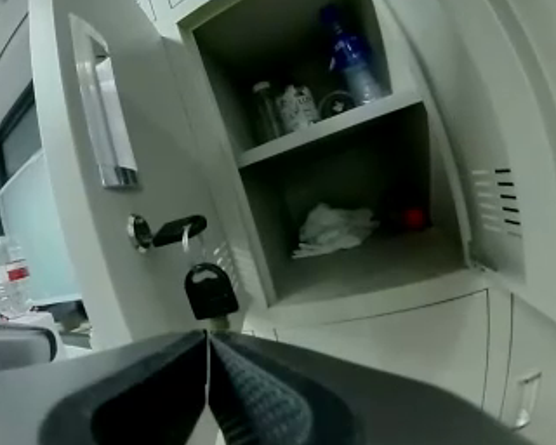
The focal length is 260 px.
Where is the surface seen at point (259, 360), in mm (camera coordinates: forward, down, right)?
(84, 46, -4)

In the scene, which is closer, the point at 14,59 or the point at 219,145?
the point at 219,145

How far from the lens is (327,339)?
0.332 metres

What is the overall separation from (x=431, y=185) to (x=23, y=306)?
1710 millimetres

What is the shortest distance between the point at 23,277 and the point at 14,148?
1.669 meters

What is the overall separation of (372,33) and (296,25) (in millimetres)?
148

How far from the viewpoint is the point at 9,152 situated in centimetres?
165.3

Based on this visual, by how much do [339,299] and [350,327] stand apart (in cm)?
3.9

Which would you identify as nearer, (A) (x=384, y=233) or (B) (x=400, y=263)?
(B) (x=400, y=263)

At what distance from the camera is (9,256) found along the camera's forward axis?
2.925ft

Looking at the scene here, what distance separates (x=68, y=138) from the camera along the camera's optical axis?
0.093m

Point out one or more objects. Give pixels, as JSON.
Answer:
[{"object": "key", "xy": [209, 291]}]

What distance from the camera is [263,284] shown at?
34.3 centimetres

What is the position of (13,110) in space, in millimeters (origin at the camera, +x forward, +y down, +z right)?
(1466, -1023, -2334)

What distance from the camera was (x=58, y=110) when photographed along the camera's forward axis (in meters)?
0.091

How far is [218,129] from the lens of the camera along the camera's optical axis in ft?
1.007

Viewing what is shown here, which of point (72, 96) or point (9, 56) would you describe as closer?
point (72, 96)

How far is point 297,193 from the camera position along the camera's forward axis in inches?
26.46
